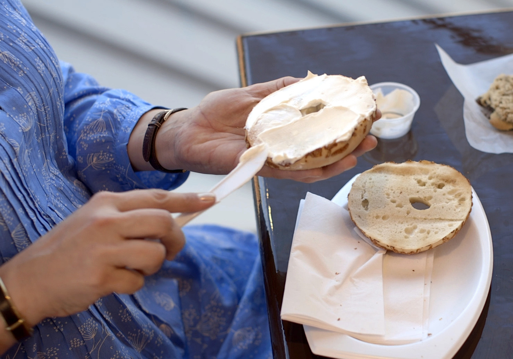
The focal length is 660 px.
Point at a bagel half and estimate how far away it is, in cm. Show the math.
Pixel: (312, 121)
Edges: (246, 143), (375, 100)
Size in pixels = √((375 − 246)² + (143 − 100)²) = 136 px
Real size ≈ 10.9 cm
Distance from the camera = focal length × real size ÷ size in pixels = 660 × 10.9 ÷ 136 = 52.9 cm
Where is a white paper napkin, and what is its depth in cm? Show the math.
Pixel: (353, 280)
Edges: (293, 240), (426, 329)
Size in pixels = √((426 − 293)² + (329 − 240)²) = 160 px
Real size ≈ 12.1 cm
Distance from the camera = focal length × real size ÷ size in pixels = 660 × 12.1 ÷ 160 = 49.9 cm
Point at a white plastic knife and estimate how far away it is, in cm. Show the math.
Pixel: (234, 178)
Edges: (179, 225), (266, 148)
Size in pixels = √((266 − 179)² + (225 − 148)²) = 116 px
Real size ≈ 8.6 cm
Distance from the camera = focal length × real size ÷ size in pixels = 660 × 8.6 ÷ 116 = 48.9 cm
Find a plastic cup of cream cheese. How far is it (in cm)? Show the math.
Pixel: (394, 109)
Edges: (390, 138), (398, 82)
Size in pixels = √((398 − 390)² + (138 − 82)²) = 57 px
Real size ≈ 5.6 cm
Distance from the camera = focal length × real size ÷ size in pixels = 660 × 5.6 ÷ 57 = 64.8 cm
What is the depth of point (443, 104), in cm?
66.3
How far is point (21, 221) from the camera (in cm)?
49.1
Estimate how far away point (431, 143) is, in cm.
62.7
